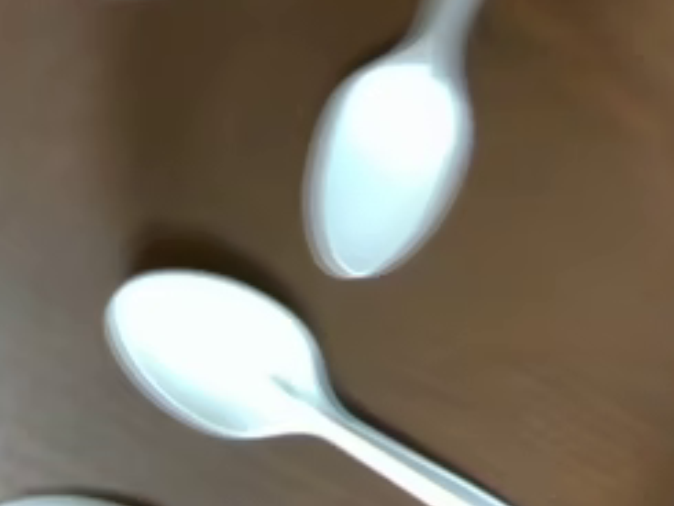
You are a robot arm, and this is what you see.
The spot at column 482, row 185 sits 259 millimetres from the camera.
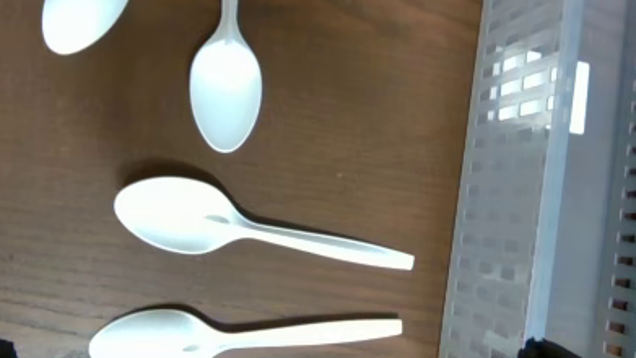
The spot at column 391, row 23 sits 309 millimetres from the camera.
